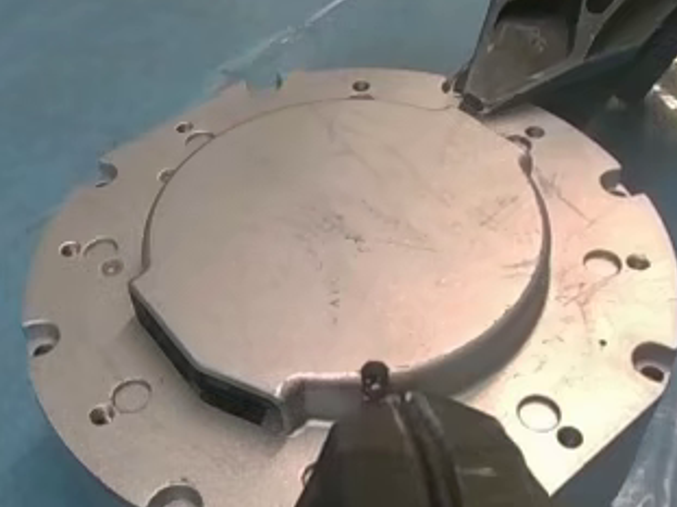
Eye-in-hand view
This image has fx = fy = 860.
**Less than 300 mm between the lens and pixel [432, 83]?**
Yes.

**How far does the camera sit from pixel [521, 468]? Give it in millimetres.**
77 mm.

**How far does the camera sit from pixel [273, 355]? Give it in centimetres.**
10.8 cm.

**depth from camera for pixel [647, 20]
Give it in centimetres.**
17.5 cm.

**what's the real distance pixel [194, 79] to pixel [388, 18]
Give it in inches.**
2.5 in.

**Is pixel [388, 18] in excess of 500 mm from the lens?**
No.

